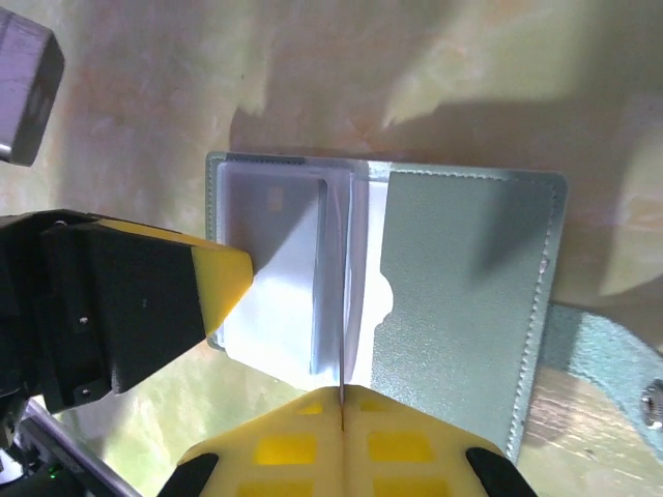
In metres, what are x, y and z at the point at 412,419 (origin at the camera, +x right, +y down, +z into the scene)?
(0.014, 0.031, 0.073)

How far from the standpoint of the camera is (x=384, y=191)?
0.493ft

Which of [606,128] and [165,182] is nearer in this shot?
[606,128]

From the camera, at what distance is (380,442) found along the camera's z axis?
0.230 feet

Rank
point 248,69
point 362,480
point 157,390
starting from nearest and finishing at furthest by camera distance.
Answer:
point 362,480, point 248,69, point 157,390

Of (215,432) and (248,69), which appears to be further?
(215,432)

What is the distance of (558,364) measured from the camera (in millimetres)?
130

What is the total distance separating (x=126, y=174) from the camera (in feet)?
0.842

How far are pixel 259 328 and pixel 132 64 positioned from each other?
0.582 ft

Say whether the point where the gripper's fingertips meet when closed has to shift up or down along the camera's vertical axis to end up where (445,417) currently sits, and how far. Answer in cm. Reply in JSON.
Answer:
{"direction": "down", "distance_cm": 2.6}

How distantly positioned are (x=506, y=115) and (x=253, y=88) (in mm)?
115

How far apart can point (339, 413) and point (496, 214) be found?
0.084 meters

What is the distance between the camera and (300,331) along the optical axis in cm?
17.6

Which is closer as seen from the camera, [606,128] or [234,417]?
[606,128]

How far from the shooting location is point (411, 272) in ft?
0.482

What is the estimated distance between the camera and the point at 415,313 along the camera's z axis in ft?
0.486

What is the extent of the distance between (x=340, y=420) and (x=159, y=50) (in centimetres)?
22.9

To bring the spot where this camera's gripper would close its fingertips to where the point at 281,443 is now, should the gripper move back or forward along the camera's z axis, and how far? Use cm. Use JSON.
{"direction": "back", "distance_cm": 2.2}

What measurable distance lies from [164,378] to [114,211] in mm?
117

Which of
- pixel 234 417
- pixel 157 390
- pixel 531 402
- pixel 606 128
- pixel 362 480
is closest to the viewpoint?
pixel 362 480

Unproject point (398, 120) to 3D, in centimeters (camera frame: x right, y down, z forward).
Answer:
(2.4, -4.8, 15.1)

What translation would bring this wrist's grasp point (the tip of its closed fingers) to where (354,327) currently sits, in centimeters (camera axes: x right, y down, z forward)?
(0.7, -0.4, 7.2)

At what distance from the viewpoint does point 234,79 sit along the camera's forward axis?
0.637 feet

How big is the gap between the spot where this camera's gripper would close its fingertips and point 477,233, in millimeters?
73

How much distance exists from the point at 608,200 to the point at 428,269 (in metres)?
0.058

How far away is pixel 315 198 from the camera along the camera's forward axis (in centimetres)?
16.1

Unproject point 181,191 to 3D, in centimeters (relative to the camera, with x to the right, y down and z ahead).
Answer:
(-8.6, -3.3, 22.7)
